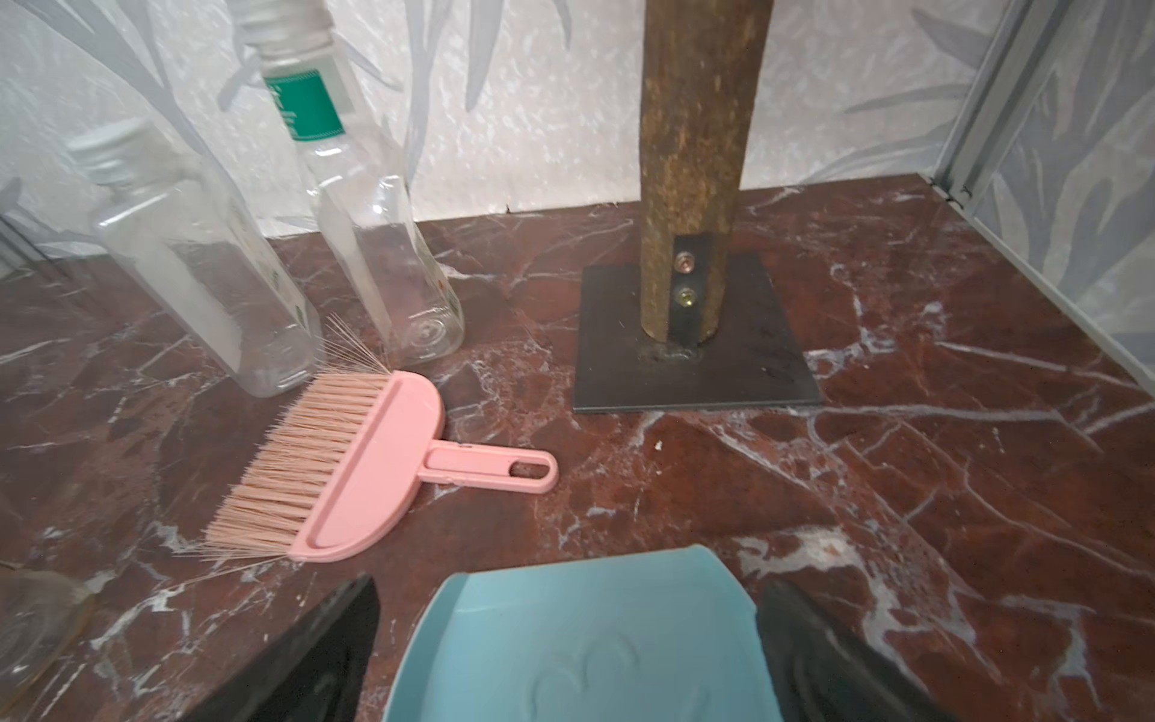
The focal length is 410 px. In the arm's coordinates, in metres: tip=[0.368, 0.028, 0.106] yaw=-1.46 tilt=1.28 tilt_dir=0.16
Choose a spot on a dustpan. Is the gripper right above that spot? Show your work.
Dustpan: at (580, 644)
Where the gripper would land: (605, 688)
Gap right in the picture ≈ -0.009 m
Gap up in the picture ≈ 0.014 m
Picture right, in the arm's axes = (cos(yaw), sin(yaw)) = (cos(-1.46), sin(-1.46)) = (0.111, -0.994)
Picture up, in the arm's axes = (-sin(yaw), cos(yaw)) = (0.994, 0.111)
Move = gap right × picture right + gap up × picture up = -0.009 × (0.111, -0.994) + 0.014 × (0.994, 0.111) = (0.013, 0.010) m
Goal = tip + move = (0.368, 0.028) + (0.013, 0.010) = (0.381, 0.038) m
Length of the move = √(0.013² + 0.010²) = 0.016 m
Lined up (within 0.02 m)? 0.016 < 0.02, so yes
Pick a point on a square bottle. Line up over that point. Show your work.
Square bottle: at (198, 268)
Where the gripper would land: (605, 688)
Gap right in the picture ≈ -0.224 m
Gap up in the picture ≈ 0.179 m
Picture right, in the arm's axes = (cos(yaw), sin(yaw)) = (cos(-1.46), sin(-1.46)) = (0.111, -0.994)
Picture up, in the arm's axes = (-sin(yaw), cos(yaw)) = (0.994, 0.111)
Move = gap right × picture right + gap up × picture up = -0.224 × (0.111, -0.994) + 0.179 × (0.994, 0.111) = (0.153, 0.243) m
Goal = tip + move = (0.368, 0.028) + (0.153, 0.243) = (0.521, 0.271) m
Length of the move = √(0.153² + 0.243²) = 0.287 m
Already lined up (within 0.02 m)? 0.287 ≥ 0.02, so no
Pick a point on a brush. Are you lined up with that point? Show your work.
Brush: at (351, 462)
Where the gripper would land: (605, 688)
Gap right in the picture ≈ -0.146 m
Gap up in the picture ≈ 0.106 m
Picture right, in the arm's axes = (cos(yaw), sin(yaw)) = (cos(-1.46), sin(-1.46)) = (0.111, -0.994)
Picture up, in the arm's axes = (-sin(yaw), cos(yaw)) = (0.994, 0.111)
Move = gap right × picture right + gap up × picture up = -0.146 × (0.111, -0.994) + 0.106 × (0.994, 0.111) = (0.089, 0.157) m
Goal = tip + move = (0.368, 0.028) + (0.089, 0.157) = (0.457, 0.185) m
Length of the move = √(0.089² + 0.157²) = 0.180 m
Lined up (within 0.02 m)? 0.180 ≥ 0.02, so no
